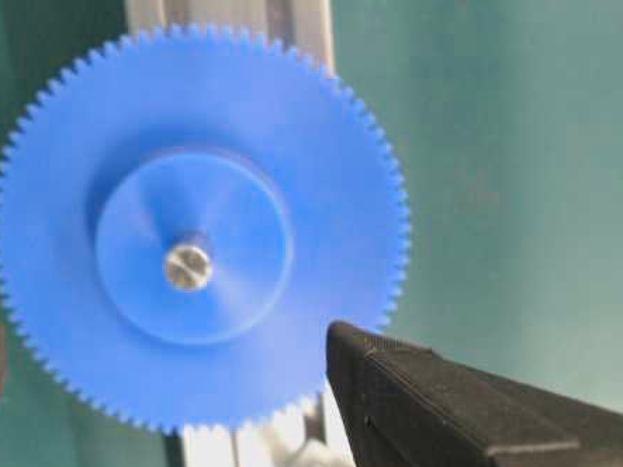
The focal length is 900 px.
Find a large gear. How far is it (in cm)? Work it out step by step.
Pixel: (198, 199)
Endpoints: (49, 371), (338, 81)
Apparent size = sqrt((338 - 49)**2 + (371 - 81)**2) = 409 px
True size ~ 10.9 cm
Depth = focal length * true size / apparent size = 900 * 10.9 / 409 = 24.0 cm
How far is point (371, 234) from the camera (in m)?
0.231
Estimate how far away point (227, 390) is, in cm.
24.4
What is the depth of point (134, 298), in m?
0.231
